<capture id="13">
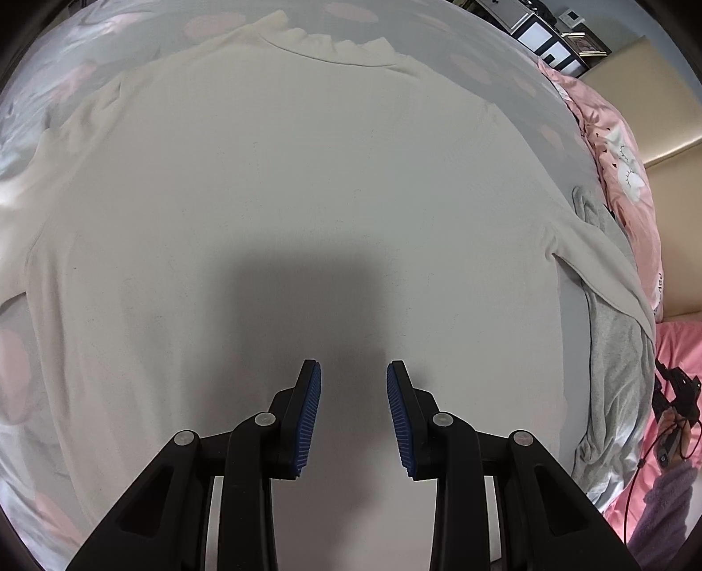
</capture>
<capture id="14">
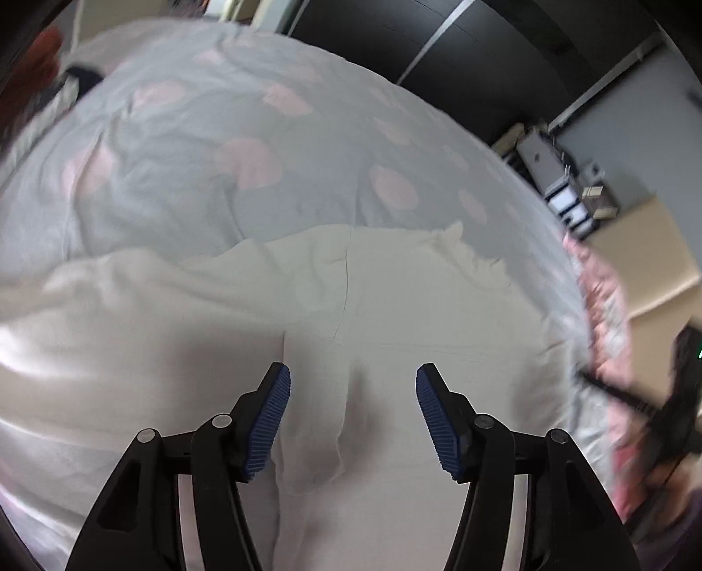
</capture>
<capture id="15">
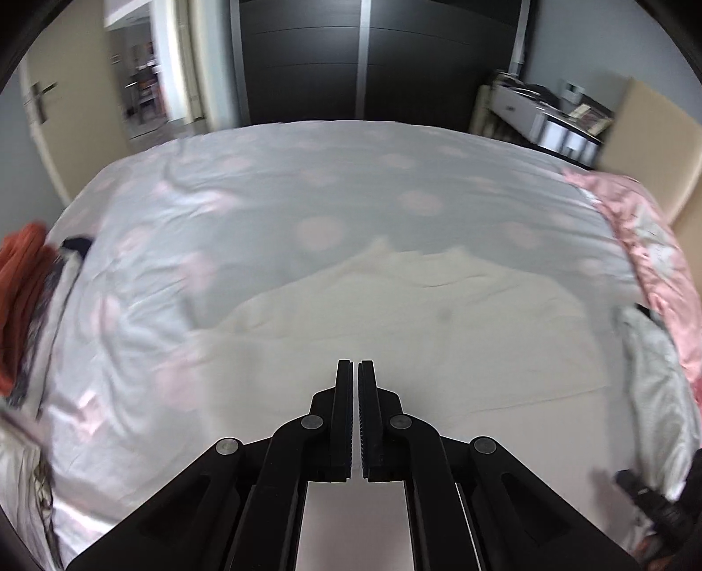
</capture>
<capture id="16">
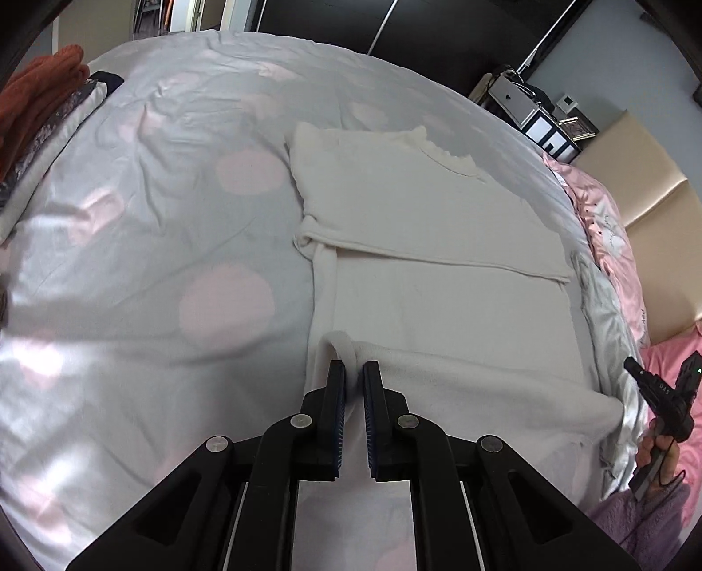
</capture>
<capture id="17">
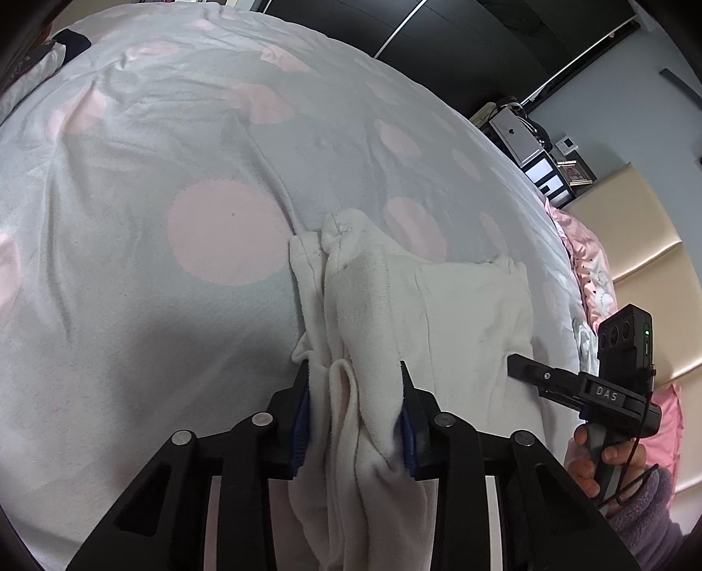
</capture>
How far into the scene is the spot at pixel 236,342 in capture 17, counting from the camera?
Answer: The depth of the spot at pixel 236,342 in capture 17 is 11.5 cm.
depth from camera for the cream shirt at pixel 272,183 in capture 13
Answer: Relative to the camera, the cream shirt at pixel 272,183 in capture 13 sits at a depth of 14.9 cm.
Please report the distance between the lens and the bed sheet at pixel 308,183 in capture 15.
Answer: The bed sheet at pixel 308,183 in capture 15 lies at roughly 44.5 cm from the camera.
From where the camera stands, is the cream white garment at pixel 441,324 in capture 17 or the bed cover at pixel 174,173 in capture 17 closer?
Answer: When the cream white garment at pixel 441,324 in capture 17 and the bed cover at pixel 174,173 in capture 17 are compared by distance to the camera, the closer is the bed cover.
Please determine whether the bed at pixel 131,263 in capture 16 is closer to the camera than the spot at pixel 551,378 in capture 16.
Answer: yes
